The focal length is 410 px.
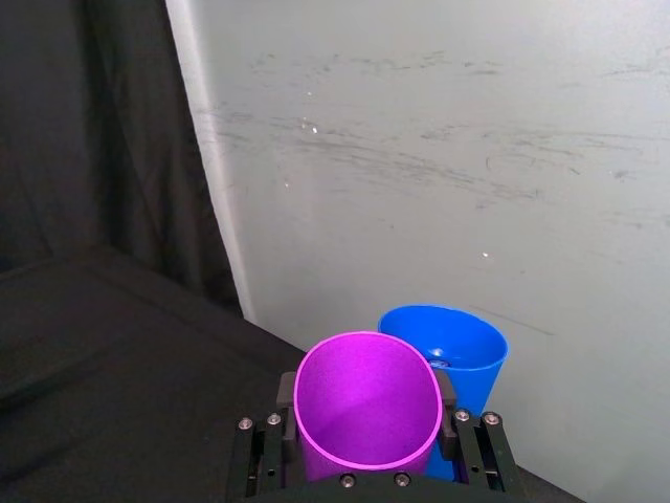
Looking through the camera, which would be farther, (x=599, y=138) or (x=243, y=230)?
(x=243, y=230)

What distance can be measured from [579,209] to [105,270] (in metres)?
0.68

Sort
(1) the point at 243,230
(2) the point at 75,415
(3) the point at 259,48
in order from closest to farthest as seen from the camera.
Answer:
(2) the point at 75,415
(3) the point at 259,48
(1) the point at 243,230

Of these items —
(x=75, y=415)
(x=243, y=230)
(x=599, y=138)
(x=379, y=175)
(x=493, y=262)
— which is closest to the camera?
(x=75, y=415)

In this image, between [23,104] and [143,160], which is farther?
[143,160]

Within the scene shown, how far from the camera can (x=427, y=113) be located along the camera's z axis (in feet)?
1.82

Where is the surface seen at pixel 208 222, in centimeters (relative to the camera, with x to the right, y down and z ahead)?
(-27.2, -6.4, 89.4)

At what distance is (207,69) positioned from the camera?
83.5 centimetres

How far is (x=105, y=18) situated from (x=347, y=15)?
17.20 inches

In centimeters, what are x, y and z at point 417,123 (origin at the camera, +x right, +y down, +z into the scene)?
(11.5, -17.9, 57.0)

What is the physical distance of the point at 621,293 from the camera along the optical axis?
475mm

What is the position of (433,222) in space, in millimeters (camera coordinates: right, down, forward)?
(147, -44, 610)

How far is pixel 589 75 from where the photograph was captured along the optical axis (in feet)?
1.38

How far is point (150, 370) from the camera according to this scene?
452mm

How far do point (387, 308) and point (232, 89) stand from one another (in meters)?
0.52

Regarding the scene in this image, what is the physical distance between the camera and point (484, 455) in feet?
0.44

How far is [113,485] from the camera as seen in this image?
1.083 ft

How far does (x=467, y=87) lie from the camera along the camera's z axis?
1.661 ft

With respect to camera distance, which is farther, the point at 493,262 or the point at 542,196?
the point at 493,262

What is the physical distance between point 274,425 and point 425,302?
0.57 meters

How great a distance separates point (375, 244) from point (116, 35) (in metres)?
0.59

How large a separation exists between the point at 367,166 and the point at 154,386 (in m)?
0.43

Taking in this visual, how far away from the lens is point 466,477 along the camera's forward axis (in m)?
0.12
